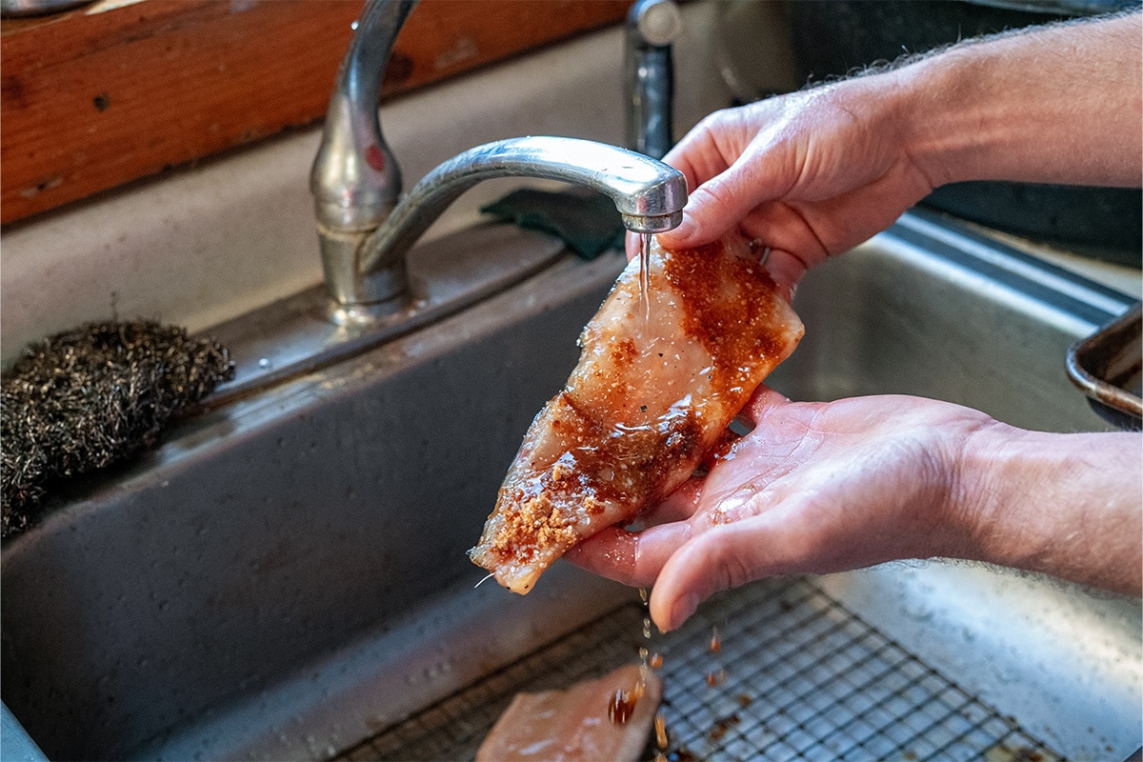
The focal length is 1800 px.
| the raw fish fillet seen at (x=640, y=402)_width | 7 centimetres |
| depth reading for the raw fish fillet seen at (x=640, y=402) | 83 centimetres |
